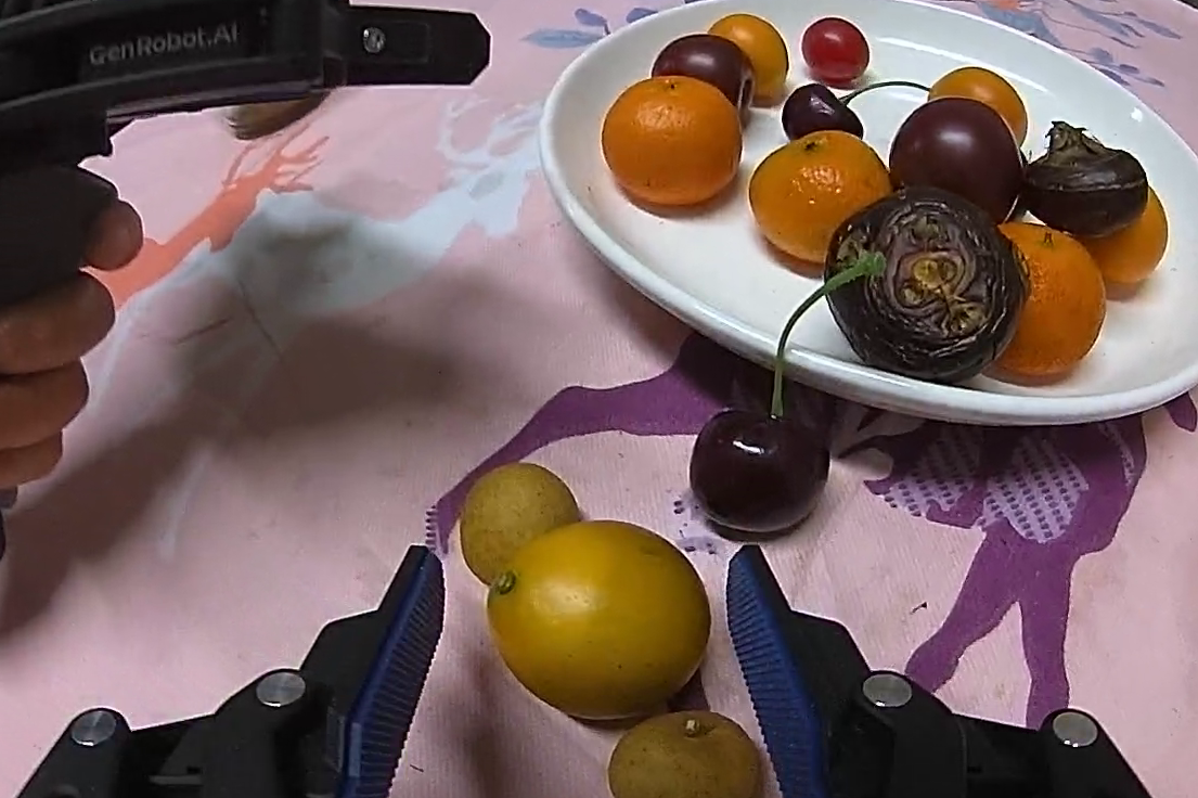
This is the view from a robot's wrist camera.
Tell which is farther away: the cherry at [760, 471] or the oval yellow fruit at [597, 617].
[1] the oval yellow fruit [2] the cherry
2
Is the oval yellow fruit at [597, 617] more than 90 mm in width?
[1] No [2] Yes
1
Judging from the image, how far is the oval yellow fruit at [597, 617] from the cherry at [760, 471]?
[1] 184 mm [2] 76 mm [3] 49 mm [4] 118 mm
3
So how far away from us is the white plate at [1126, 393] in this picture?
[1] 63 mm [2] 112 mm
2
